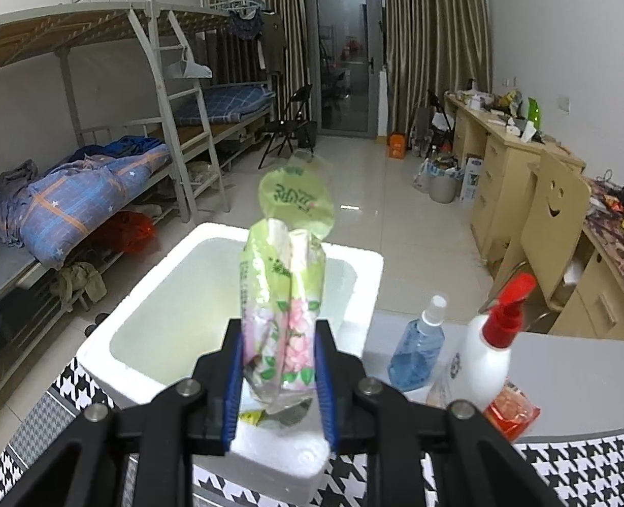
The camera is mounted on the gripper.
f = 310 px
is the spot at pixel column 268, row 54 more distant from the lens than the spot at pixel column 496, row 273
Yes.
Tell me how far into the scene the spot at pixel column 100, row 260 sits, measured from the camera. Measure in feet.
4.7
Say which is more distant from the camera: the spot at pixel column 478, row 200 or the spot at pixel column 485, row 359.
spot at pixel column 478, row 200
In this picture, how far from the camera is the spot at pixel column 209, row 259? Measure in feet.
0.9
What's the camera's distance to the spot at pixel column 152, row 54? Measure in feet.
4.0
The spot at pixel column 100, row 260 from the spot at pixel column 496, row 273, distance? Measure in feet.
7.3
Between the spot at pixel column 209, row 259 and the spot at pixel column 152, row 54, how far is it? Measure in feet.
5.2
